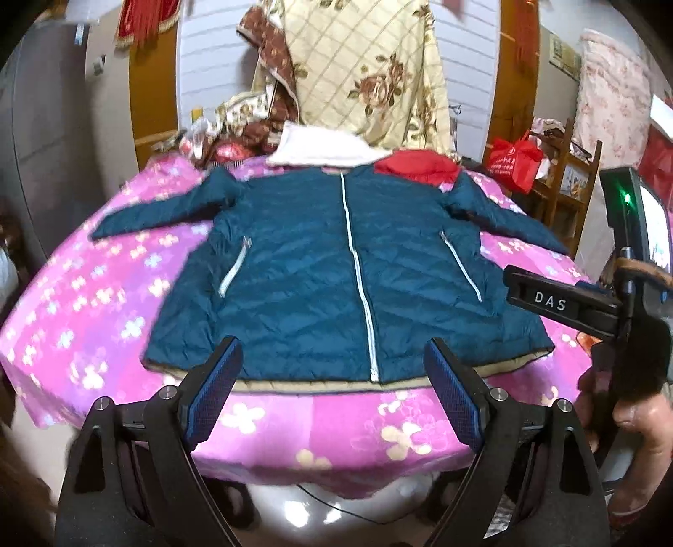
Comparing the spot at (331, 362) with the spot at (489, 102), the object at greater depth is the spot at (489, 102).
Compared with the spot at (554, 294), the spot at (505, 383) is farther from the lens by thirteen centimetres.
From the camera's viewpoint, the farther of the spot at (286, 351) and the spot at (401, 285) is the spot at (401, 285).
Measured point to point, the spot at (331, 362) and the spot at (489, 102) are one hundred sixty-four centimetres apart.
